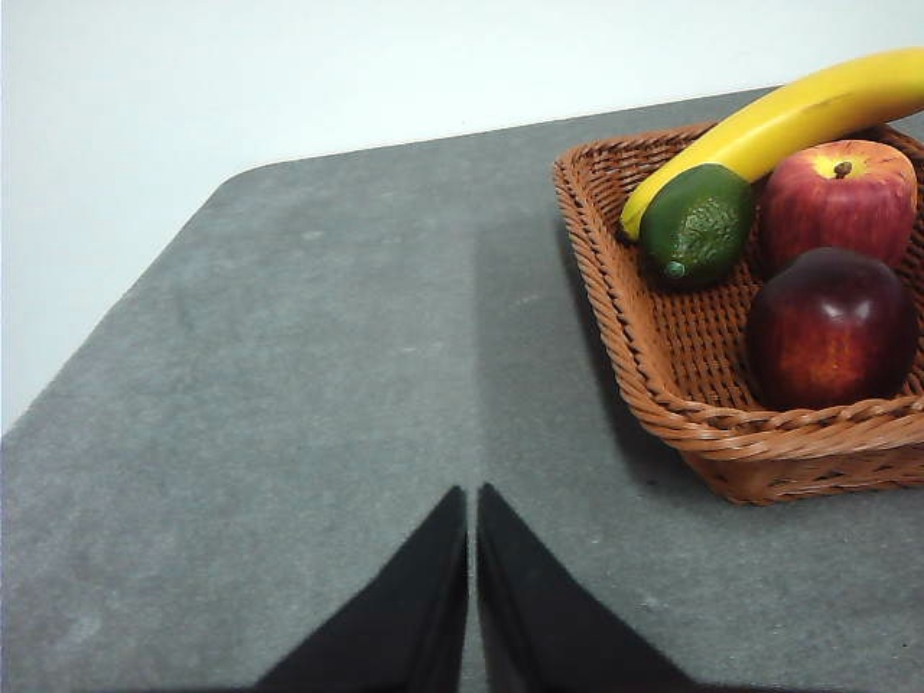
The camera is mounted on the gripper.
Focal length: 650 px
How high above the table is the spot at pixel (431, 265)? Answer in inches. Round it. 0
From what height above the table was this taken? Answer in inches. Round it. 8
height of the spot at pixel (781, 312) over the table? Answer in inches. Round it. 2
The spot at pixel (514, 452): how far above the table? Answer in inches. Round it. 0
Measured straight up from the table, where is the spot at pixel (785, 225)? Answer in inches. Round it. 2
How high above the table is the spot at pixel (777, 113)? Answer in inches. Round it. 3
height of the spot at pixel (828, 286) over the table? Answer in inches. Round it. 3
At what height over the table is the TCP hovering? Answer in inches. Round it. 5
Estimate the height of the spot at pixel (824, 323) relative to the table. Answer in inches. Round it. 2
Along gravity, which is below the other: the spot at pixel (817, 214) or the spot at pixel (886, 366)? spot at pixel (886, 366)
